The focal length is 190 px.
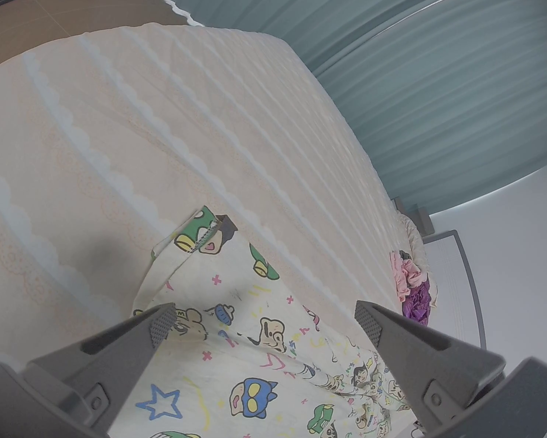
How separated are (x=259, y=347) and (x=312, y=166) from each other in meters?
0.363

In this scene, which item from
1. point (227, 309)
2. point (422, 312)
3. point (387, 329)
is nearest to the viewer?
point (387, 329)

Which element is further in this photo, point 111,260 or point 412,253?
point 412,253

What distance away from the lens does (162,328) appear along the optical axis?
7.9cm

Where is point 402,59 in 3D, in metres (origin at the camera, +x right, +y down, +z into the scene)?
(0.885, -1.064, 0.899)

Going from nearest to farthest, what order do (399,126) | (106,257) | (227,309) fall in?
1. (106,257)
2. (227,309)
3. (399,126)

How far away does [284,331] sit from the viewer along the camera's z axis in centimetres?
18.7

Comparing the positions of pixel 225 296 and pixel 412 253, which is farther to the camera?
pixel 412 253

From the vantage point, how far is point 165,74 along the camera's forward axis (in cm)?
19.1

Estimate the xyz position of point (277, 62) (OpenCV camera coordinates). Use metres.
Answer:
(0.021, -0.557, 0.562)

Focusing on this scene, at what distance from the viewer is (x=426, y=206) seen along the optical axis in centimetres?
171.2

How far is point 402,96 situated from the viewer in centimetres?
108.6

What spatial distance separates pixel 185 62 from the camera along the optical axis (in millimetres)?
227

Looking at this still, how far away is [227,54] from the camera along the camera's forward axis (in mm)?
329

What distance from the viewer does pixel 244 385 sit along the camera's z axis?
12.9cm

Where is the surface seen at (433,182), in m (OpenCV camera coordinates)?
(1.506, -0.333, 1.480)

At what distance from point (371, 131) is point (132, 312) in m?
1.706

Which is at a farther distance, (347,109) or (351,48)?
(347,109)

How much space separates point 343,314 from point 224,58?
546 mm

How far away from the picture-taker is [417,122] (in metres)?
1.176

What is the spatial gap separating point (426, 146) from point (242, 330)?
1.845 m

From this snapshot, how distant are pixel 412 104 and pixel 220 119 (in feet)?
5.122

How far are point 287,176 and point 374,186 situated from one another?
2.617 ft
